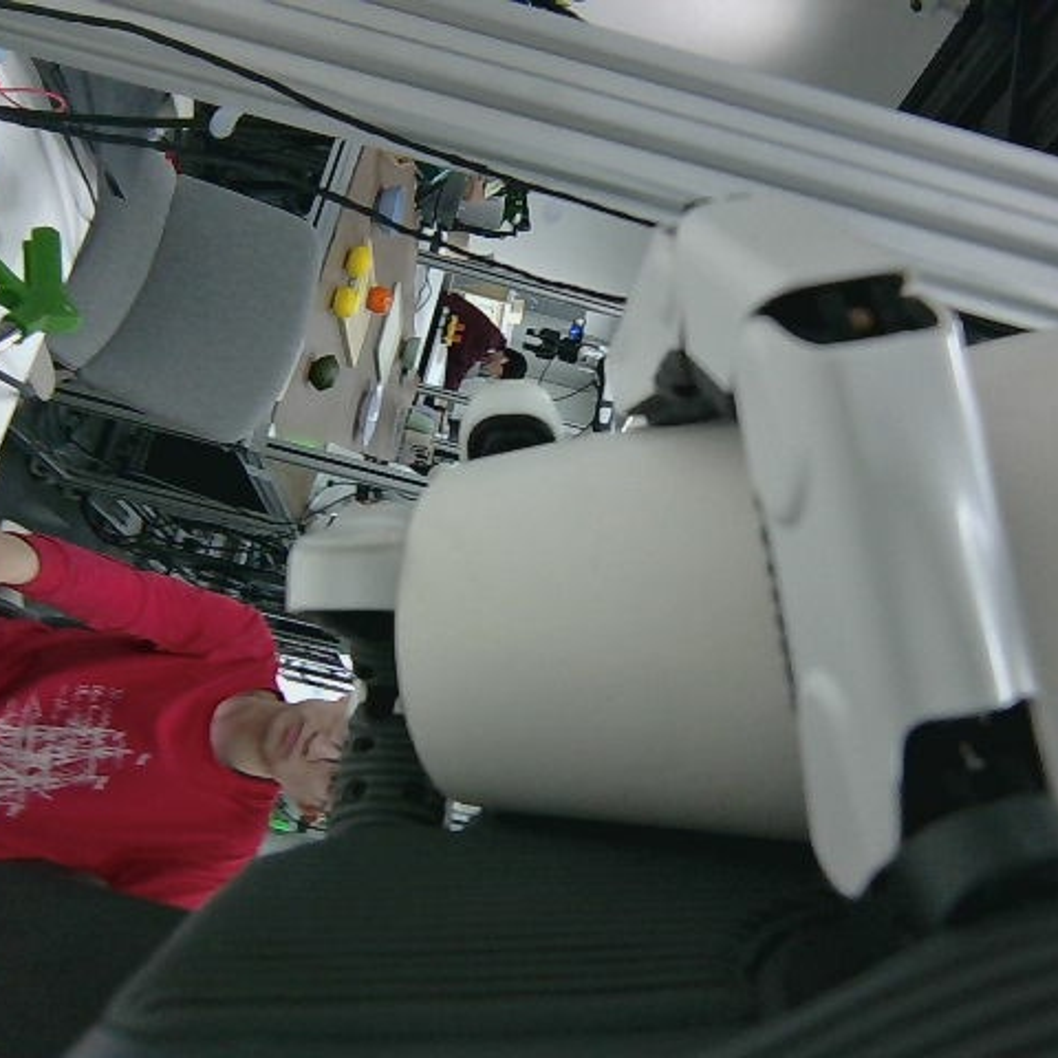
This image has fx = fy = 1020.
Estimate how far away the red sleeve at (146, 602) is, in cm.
114.8
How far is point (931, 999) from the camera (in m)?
0.066
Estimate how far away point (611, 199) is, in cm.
49.5
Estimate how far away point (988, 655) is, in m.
0.072
